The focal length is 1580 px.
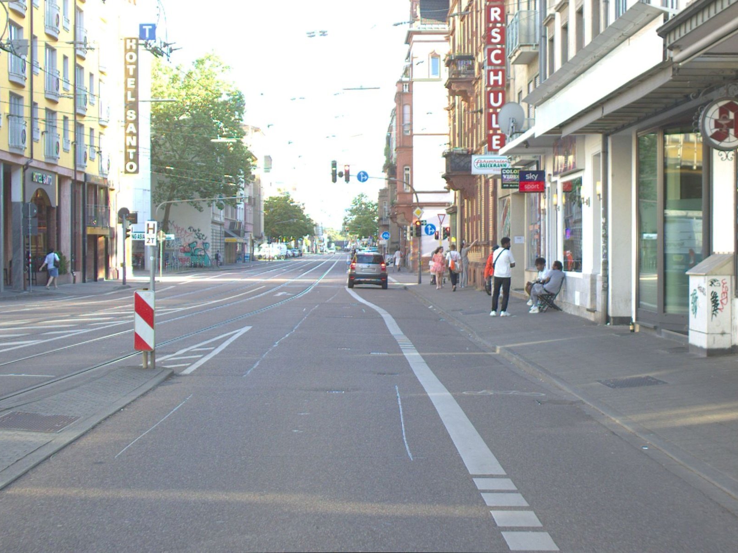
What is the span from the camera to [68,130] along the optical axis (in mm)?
69268

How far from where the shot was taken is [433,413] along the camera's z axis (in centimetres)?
1497

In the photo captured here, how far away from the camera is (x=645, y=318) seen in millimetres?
30325

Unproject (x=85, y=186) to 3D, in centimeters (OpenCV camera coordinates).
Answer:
(-1315, -414, 7324)

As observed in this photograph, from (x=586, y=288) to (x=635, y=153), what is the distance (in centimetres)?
557

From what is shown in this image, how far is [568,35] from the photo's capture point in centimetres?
3869

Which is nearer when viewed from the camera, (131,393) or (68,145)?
(131,393)

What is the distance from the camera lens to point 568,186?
129 ft

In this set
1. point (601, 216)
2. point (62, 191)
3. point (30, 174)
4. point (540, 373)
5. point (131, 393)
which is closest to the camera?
point (131, 393)

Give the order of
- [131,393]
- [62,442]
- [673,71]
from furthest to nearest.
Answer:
[673,71], [131,393], [62,442]

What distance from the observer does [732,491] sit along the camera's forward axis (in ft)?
33.2

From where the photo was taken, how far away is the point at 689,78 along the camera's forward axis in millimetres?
20691

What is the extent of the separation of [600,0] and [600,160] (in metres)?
3.35

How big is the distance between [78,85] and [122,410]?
57879 millimetres

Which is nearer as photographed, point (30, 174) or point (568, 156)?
point (568, 156)

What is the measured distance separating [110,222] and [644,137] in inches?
2082

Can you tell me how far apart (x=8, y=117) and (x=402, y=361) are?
37481mm

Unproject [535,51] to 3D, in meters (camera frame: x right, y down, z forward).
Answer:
(4.46, -5.97, 42.25)

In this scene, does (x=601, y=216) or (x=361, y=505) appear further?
(x=601, y=216)

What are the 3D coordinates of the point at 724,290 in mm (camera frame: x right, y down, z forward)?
(4591, 181, 20428)

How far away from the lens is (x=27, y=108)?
60995mm

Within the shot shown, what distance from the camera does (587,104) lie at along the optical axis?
25.4 m

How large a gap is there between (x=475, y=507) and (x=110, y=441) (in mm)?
4117
